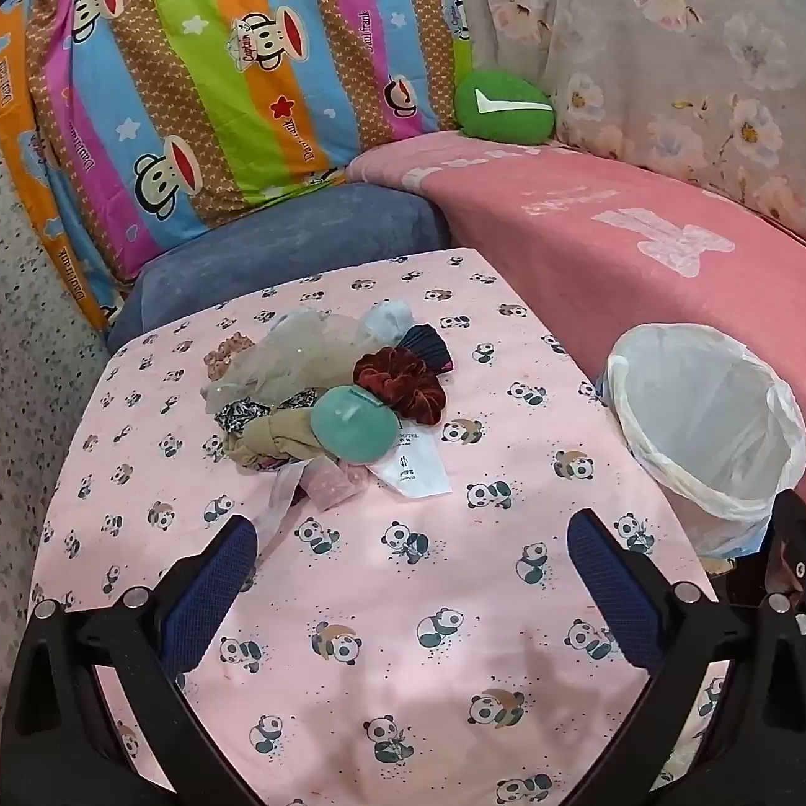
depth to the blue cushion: 78.3 centimeters.
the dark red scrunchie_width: 8.2 centimeters.
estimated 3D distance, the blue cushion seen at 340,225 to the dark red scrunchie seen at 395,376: 60.1 centimeters.
